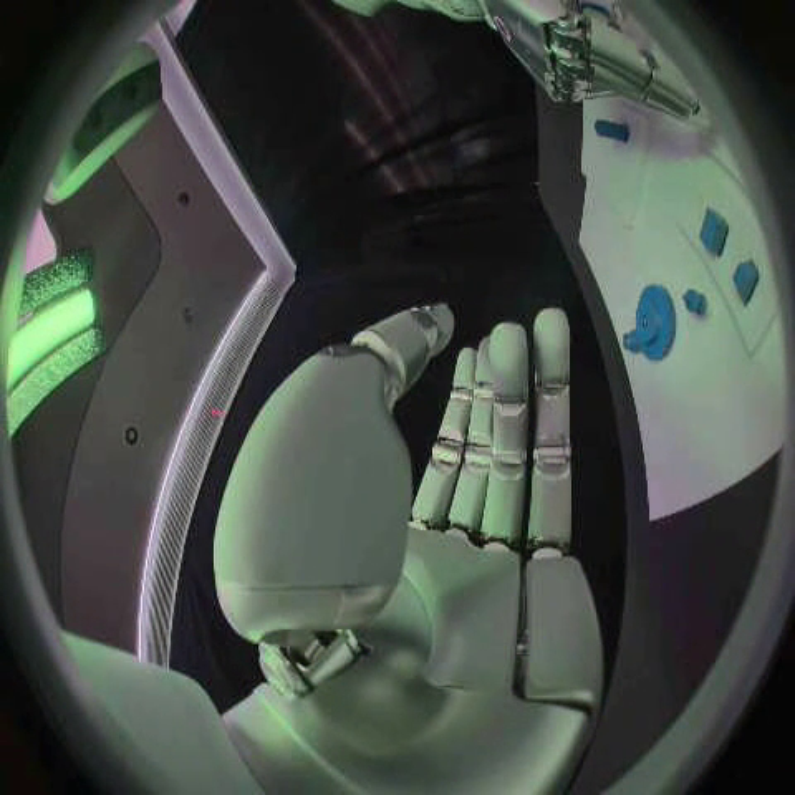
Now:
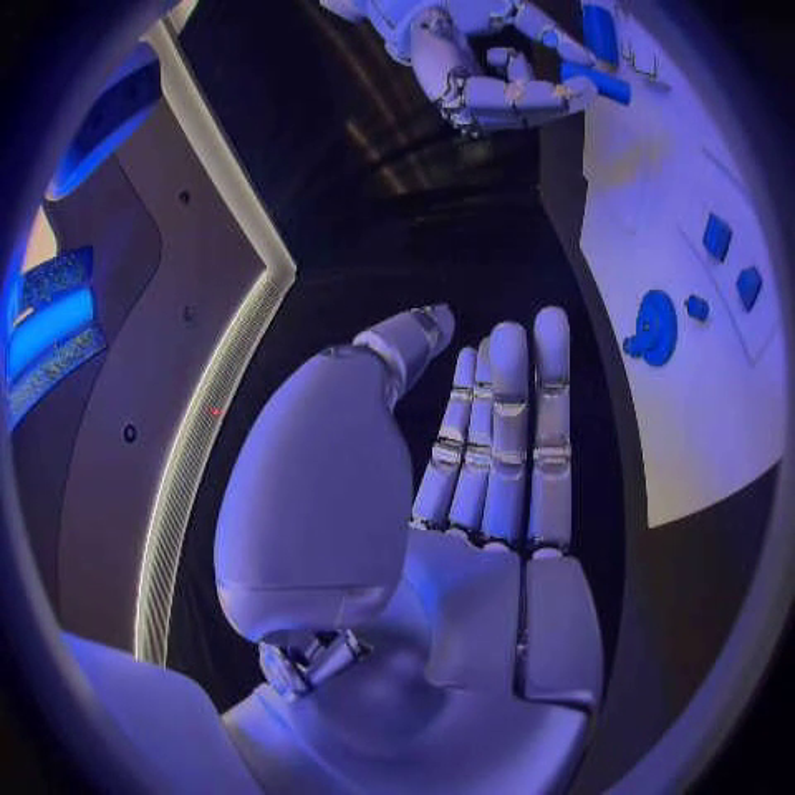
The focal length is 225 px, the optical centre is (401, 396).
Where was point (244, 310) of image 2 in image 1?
[244, 311]
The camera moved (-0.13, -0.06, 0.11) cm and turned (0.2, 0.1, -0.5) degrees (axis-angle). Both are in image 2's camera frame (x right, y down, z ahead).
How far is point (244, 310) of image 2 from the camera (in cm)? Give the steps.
In image 1: (244, 311)
Lens distortion: too large to triangulate
Estimated depth ≈ 127.9 cm
